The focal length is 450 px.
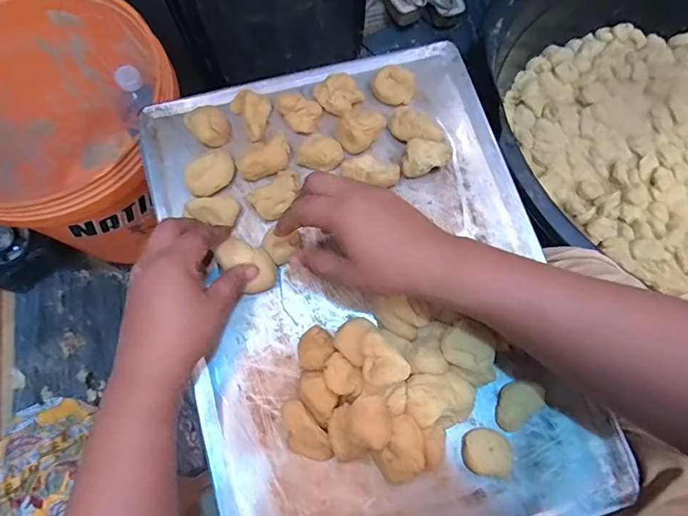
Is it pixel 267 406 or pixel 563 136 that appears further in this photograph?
pixel 563 136

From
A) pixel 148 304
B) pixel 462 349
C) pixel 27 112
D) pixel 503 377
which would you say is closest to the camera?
pixel 148 304

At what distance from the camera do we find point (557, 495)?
0.370m

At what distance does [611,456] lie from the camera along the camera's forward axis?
0.376 metres

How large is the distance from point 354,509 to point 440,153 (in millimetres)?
315

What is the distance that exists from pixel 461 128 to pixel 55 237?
580 millimetres

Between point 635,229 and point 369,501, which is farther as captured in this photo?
point 635,229

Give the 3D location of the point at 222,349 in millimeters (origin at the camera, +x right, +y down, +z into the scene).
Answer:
(-105, 79, 388)

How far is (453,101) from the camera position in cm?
45.8

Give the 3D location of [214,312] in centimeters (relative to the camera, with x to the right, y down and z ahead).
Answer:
(-9.7, 4.1, 33.5)

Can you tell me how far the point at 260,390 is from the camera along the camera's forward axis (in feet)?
1.255

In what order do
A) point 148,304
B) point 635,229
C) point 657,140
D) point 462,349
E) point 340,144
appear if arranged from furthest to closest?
1. point 657,140
2. point 635,229
3. point 340,144
4. point 462,349
5. point 148,304

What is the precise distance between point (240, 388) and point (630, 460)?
0.330 metres

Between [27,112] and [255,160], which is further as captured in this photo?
[27,112]

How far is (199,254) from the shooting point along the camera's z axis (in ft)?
1.107

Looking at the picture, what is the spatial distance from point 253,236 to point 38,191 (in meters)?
0.541

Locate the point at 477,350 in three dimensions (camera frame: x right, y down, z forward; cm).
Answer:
(10.5, 7.3, 35.8)

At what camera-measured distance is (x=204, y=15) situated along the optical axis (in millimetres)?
708

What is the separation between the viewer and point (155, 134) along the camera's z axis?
0.427 metres

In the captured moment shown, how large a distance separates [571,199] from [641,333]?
1.908 ft

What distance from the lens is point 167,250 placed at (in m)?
0.328

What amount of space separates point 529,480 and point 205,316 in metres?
0.293

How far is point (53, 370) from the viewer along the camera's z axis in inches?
28.76
